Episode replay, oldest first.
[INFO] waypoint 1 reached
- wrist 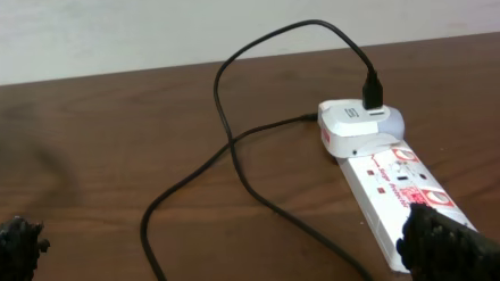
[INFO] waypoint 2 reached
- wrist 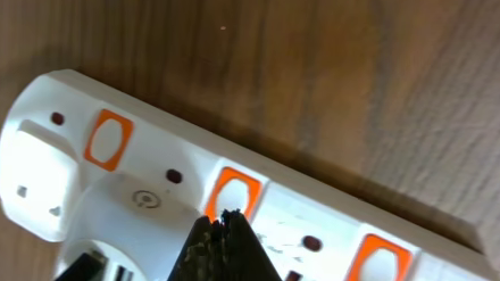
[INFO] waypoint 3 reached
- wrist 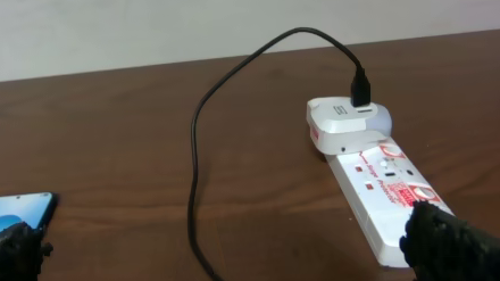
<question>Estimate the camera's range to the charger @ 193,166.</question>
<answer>It's 35.8 centimetres away.</answer>
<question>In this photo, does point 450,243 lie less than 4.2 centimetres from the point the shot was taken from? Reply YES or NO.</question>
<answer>NO</answer>
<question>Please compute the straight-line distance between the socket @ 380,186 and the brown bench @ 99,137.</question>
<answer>Roughly 31.0 centimetres in a straight line.</answer>
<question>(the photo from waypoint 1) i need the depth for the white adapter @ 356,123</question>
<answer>It's 33.5 centimetres away.</answer>
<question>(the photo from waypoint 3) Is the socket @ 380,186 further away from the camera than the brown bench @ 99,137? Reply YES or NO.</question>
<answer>NO</answer>
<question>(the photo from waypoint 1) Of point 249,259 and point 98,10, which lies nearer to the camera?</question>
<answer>Point 249,259, by the look of it.</answer>
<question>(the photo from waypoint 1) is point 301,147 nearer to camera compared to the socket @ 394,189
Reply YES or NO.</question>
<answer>NO</answer>
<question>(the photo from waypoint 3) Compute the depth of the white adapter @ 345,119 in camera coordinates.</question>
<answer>33.5 centimetres.</answer>
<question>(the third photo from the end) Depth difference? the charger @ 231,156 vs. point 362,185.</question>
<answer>Roughly 7.8 centimetres farther from the camera.</answer>
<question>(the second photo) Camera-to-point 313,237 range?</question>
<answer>It's roughly 13.6 centimetres from the lens.</answer>
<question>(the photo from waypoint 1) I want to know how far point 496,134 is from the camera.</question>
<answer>Maybe 40.2 centimetres.</answer>
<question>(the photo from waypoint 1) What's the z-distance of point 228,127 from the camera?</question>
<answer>Somewhere near 44.4 centimetres.</answer>
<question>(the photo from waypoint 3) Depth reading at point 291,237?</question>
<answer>Close to 30.6 centimetres.</answer>
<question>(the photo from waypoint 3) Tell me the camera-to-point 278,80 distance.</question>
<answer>Around 52.8 centimetres.</answer>
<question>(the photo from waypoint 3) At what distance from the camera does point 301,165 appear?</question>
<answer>It's about 37.6 centimetres away.</answer>
